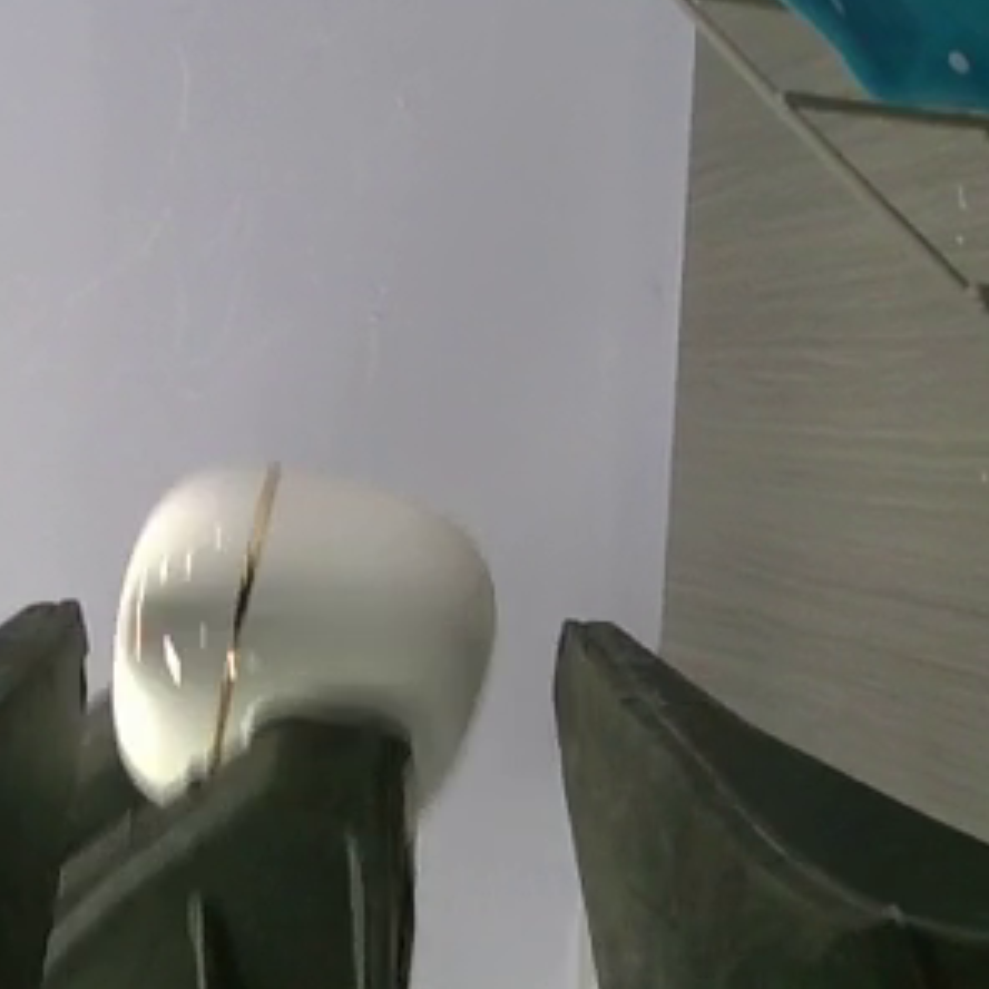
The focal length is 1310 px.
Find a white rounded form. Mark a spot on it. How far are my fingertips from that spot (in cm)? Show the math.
Where the fingertips would meet: pixel (314, 644), depth ≈ 14.9 cm
White rounded form: pixel (359, 589), depth ≈ 14.7 cm
Forward = object depth − fingertip depth = 14.7 − 14.9 = -0.2 cm
Right of the fingertips ≈ 0.5 cm
Down from the fingertips ≈ -0.6 cm
Straight-line distance = √(forward² + right² + down²) = √((-0.2)² + 0.5² + (-0.6)²) = 0.8 cm
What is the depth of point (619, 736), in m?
0.115
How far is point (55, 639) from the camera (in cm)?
13.4
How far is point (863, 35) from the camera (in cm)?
32.7
